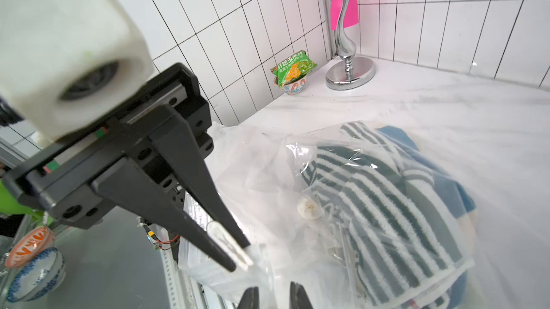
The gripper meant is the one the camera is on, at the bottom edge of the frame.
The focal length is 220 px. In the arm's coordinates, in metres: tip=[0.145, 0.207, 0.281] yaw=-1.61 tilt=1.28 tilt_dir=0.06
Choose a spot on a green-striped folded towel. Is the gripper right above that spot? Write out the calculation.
Green-striped folded towel: pixel (391, 208)
Where the gripper would land: below the picture
Offset right in the picture ≈ 0.102 m
Offset up in the picture ≈ 0.133 m
Picture right, in the arm's axes = (cos(yaw), sin(yaw)) = (cos(-1.61), sin(-1.61)) = (-0.039, -0.999)
Picture up, in the arm's axes = (-sin(yaw), cos(yaw)) = (0.999, -0.039)
Move = offset right * picture right + offset up * picture up = 0.102 * (-0.039, -0.999) + 0.133 * (0.999, -0.039) = (0.129, -0.107) m
New position = tip + move = (0.145, 0.207) + (0.129, -0.107) = (0.274, 0.100) m
Length of the move = sqrt(0.129^2 + (-0.107)^2) = 0.168 m
Lined up (within 0.02 m)? 0.168 >= 0.02, so no
